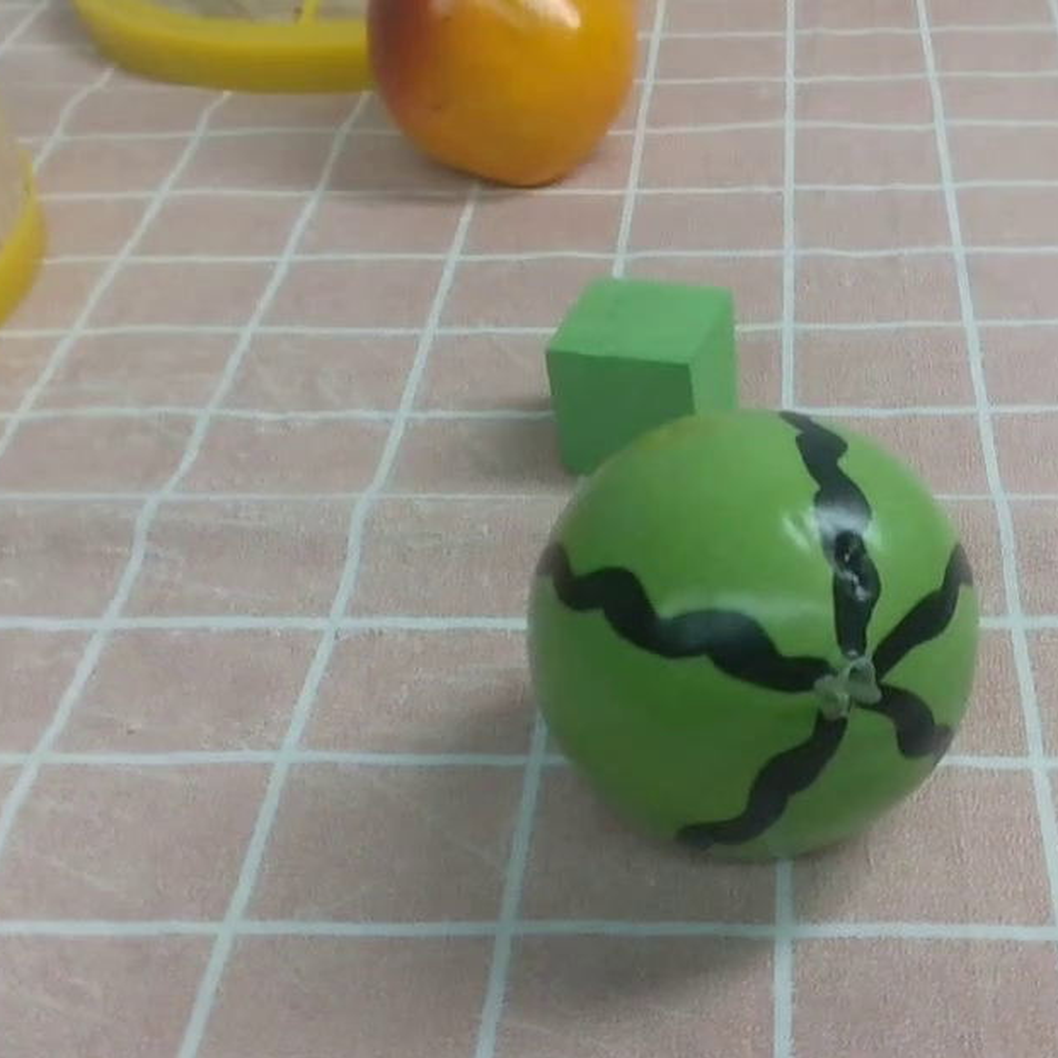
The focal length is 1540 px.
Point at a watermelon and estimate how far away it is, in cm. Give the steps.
Position in the image: (750, 593)
Opposite edges: (529, 633), (977, 633)
Span in pixels = 977 − 529 = 448 px
True span ≈ 7.2 cm
Distance from the camera = focal length × true span ÷ span in pixels = 1540 × 7.2 ÷ 448 = 24.8 cm
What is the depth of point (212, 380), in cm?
40.2
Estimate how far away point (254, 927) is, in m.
0.270
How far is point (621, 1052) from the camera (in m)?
0.249
